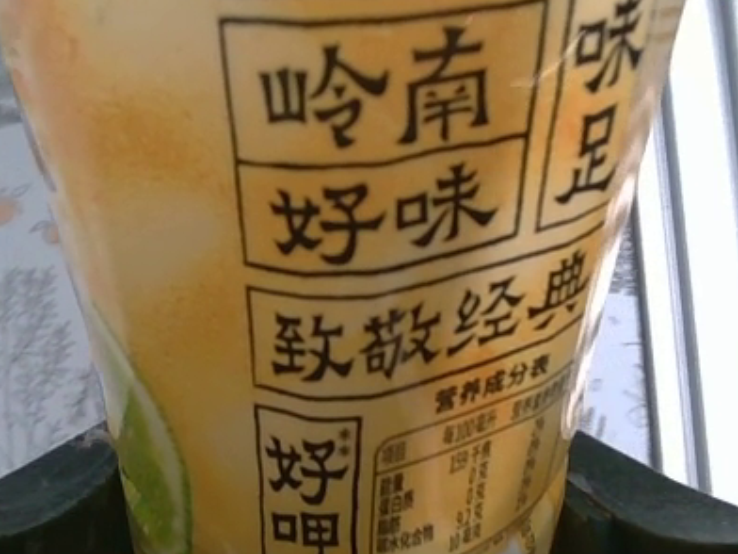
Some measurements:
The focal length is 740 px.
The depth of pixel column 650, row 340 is 32 cm.
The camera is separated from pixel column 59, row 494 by 8 cm.
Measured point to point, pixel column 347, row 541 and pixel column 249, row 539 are 1 cm apart.
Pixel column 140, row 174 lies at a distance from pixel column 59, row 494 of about 4 cm.
